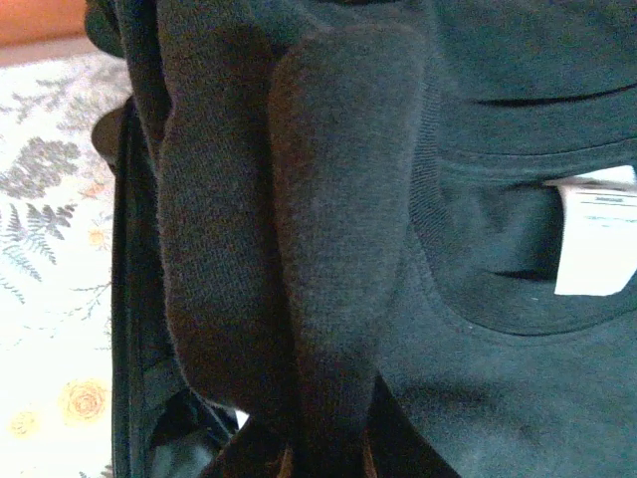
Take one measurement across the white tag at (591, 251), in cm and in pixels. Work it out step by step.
Actual size ~ 4.1 cm
Edge pixels: (591, 178), (591, 296)
Size in the image = 296 - 178 = 118 px
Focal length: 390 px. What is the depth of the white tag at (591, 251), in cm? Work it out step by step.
Distance from the camera = focal length * actual size / size in the image = 390 * 4.1 / 118 = 13.6 cm
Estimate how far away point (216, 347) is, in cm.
7.0
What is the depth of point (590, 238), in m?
0.128
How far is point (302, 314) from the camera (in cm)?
6.4
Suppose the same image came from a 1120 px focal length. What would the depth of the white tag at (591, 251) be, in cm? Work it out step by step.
Distance from the camera = focal length * actual size / size in the image = 1120 * 4.1 / 118 = 38.9 cm
